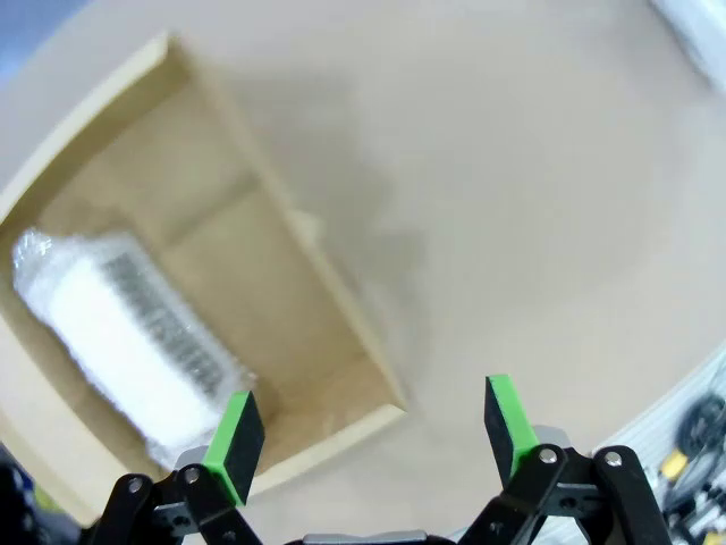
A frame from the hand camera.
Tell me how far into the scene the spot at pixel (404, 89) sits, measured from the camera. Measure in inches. 10.0 in
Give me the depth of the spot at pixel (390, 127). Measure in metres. 0.263 m
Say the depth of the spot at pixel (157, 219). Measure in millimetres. 261 mm
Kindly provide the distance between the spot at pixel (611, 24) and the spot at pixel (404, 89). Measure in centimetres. 19.2 cm
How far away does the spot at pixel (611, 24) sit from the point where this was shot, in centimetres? 24.7 cm
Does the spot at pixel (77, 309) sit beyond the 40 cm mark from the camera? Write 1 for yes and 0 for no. 0
